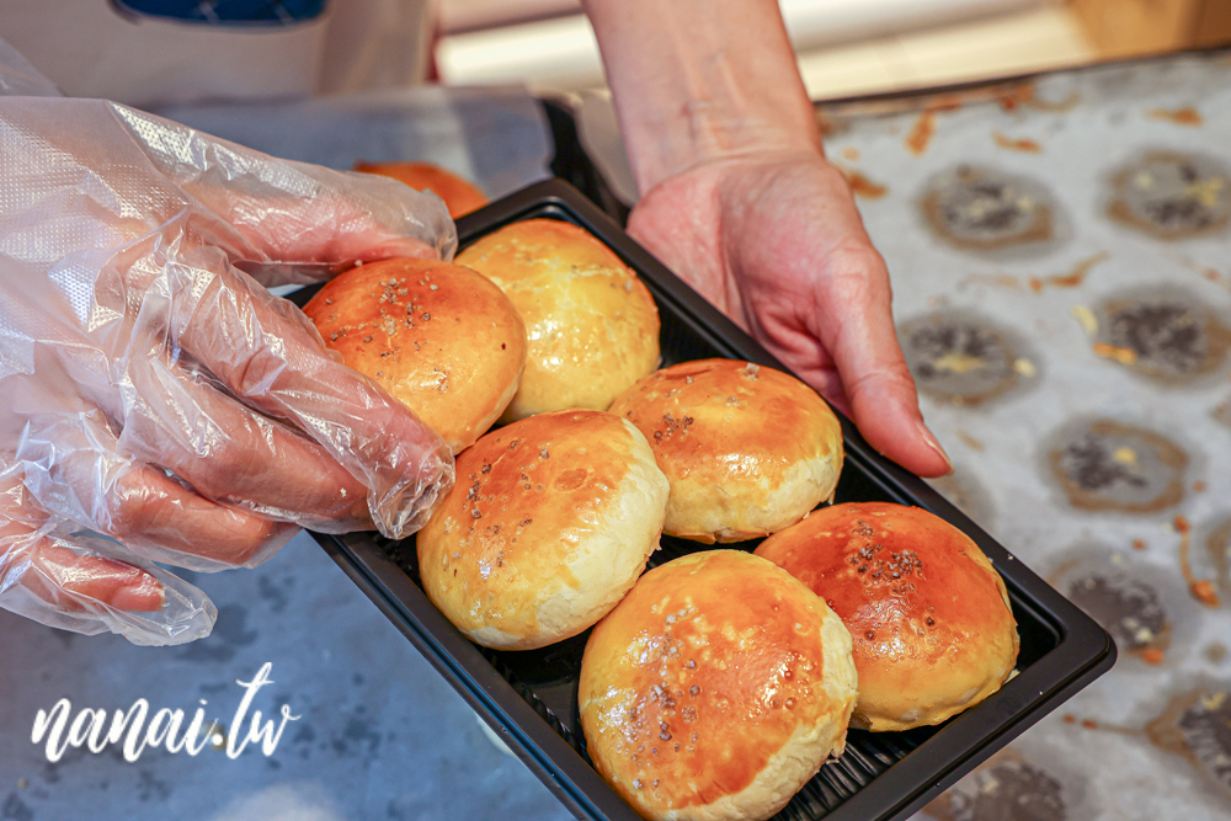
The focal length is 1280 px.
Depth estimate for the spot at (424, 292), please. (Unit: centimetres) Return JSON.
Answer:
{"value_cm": 36.5}
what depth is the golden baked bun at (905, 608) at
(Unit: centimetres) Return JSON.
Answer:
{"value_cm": 33.3}
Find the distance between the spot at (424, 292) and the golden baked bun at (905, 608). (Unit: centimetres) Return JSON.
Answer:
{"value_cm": 15.9}
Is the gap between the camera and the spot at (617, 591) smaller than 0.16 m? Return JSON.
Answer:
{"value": false}
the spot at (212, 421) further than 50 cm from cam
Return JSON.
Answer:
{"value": false}
